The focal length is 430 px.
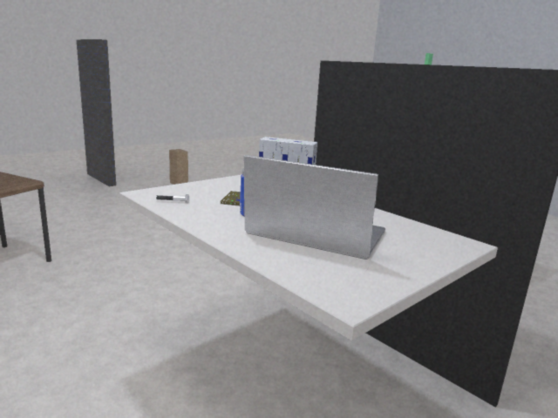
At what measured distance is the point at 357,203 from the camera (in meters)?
0.974

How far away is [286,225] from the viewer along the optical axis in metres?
1.071

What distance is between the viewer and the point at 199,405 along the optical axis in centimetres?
148.4

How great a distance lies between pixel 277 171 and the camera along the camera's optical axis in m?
1.029

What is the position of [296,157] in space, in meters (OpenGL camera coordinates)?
(0.055, 0.167, -1.397)

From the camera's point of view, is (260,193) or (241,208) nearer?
(260,193)

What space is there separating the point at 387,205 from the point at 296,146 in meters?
0.559

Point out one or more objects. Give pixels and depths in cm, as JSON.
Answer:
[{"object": "laptop", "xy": [311, 205], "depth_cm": 102.3}]

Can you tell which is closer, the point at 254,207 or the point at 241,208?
the point at 254,207

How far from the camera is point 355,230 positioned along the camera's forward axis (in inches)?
39.32

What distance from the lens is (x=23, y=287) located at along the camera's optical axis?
85.00 inches

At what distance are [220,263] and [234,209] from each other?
1.293 meters

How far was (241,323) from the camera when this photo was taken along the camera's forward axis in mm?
1969

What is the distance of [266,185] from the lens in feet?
3.461

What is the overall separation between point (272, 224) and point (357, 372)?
0.913 m

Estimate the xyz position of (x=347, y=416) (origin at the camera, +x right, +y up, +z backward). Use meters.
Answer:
(0.232, -0.705, -1.473)

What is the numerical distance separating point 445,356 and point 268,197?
3.541ft

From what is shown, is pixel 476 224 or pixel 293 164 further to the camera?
pixel 476 224
